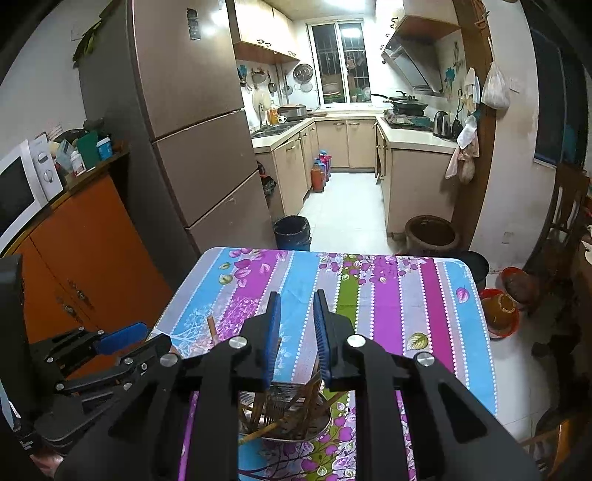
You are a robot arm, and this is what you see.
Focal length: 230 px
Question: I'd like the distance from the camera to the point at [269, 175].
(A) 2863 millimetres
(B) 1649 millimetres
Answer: (B) 1649 millimetres

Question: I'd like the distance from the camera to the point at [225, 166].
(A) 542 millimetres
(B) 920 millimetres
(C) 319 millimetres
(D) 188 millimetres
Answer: (B) 920 millimetres

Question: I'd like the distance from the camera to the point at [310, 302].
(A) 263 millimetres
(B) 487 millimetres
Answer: (B) 487 millimetres

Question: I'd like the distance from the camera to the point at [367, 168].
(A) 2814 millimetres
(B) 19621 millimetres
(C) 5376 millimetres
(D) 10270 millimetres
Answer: (A) 2814 millimetres

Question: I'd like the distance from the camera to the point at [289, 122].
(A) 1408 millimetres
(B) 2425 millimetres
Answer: (B) 2425 millimetres

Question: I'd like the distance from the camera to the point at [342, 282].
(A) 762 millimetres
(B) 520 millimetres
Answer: (B) 520 millimetres

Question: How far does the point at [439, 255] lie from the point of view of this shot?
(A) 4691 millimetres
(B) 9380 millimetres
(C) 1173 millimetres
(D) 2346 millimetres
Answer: (C) 1173 millimetres

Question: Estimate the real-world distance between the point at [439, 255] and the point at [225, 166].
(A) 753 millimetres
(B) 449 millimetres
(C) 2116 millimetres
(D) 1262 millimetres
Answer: (D) 1262 millimetres

